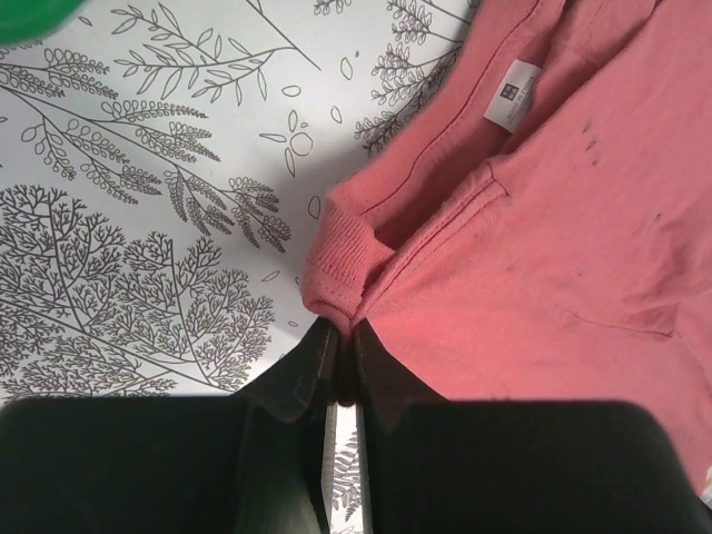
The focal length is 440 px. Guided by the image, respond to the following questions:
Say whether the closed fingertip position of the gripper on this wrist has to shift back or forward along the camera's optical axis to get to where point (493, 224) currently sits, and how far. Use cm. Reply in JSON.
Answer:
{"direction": "forward", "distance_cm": 1.9}

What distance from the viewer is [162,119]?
131 mm

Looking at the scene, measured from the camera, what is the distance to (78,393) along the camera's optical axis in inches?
6.21

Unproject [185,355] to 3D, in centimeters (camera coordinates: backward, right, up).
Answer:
(-16.9, -6.3, -3.3)

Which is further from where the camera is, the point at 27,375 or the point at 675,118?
the point at 675,118

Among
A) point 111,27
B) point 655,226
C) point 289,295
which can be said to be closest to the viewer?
point 111,27

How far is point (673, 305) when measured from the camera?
0.23 m

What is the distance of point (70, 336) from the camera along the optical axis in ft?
0.48

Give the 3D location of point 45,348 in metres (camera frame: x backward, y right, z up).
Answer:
(-0.146, -0.102, -0.026)

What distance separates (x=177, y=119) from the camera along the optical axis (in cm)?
13.3

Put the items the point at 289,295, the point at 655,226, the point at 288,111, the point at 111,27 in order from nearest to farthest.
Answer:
the point at 111,27
the point at 288,111
the point at 289,295
the point at 655,226

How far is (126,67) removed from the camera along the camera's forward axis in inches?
4.80

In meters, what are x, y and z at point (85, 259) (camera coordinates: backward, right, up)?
(-0.139, -0.084, 0.004)

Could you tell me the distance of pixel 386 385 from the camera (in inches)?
3.36

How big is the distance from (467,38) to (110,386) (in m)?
0.18

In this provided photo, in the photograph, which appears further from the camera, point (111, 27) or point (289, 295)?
point (289, 295)

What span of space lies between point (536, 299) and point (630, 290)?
6.1 centimetres

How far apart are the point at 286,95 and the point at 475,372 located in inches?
5.51

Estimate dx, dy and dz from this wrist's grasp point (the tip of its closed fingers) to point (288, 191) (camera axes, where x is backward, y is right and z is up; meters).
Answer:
(-0.008, -0.020, 0.047)

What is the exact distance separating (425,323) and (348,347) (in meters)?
0.06

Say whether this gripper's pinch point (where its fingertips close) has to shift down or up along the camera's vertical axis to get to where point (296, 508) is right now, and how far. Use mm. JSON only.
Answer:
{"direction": "down", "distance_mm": 19}

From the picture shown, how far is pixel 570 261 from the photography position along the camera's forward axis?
19.3 cm

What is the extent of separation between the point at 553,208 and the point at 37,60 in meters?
0.18

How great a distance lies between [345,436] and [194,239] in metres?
0.14

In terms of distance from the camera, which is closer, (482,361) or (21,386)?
(21,386)

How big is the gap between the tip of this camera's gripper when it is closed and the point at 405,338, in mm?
33

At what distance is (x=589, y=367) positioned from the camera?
0.748 ft
